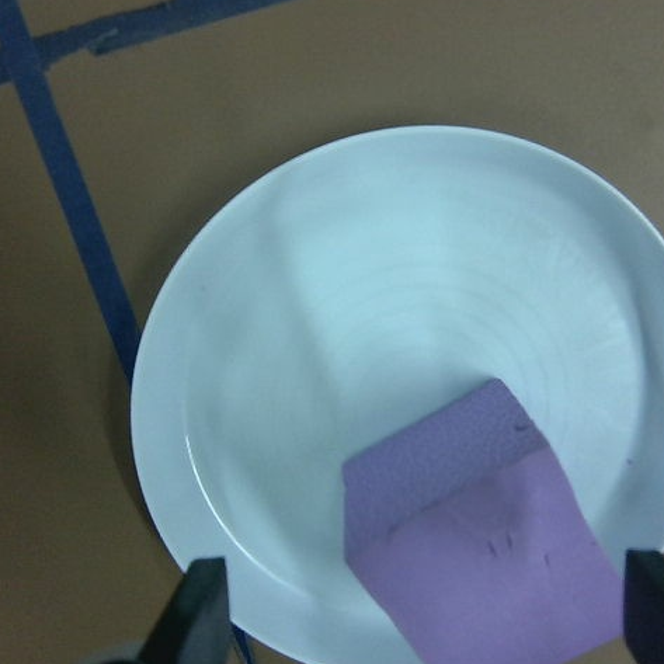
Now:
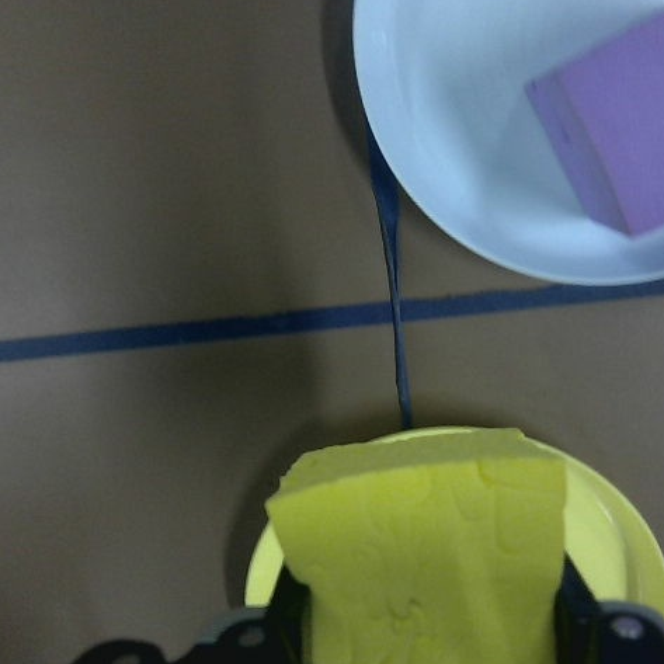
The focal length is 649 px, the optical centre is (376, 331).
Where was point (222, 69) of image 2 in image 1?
[18, 495]
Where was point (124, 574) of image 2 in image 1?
out of view
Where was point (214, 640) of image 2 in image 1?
on the gripper
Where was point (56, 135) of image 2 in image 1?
out of view
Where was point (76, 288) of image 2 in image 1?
out of view
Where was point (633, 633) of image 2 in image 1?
on the gripper
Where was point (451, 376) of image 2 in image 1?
out of view
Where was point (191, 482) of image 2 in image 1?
out of view
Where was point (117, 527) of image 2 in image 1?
out of view
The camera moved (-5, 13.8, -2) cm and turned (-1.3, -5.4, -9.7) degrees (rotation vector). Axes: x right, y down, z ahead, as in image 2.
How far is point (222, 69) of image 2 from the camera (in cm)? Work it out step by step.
Same point in image 1: (18, 495)
Lens distortion: small
Without the rotation = (18, 495) rotated by (1.3, 5.4, 9.7) degrees = (75, 418)
Shift in y = 418 − 69 = 349 px
Pixels from centre = 418 − 331 = 87 px
Depth = (focal length × move down − pixels from centre × move ahead) ÷ shift = (649 × 13.8 − 87 × (-2)) ÷ 349 = (8956.2 − (-174)) ÷ 349 = 9130.2 ÷ 349 = 26.2 cm
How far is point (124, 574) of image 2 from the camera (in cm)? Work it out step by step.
Same point in image 1: out of view, so can't triangulate
Depth ≈ 31.9 cm
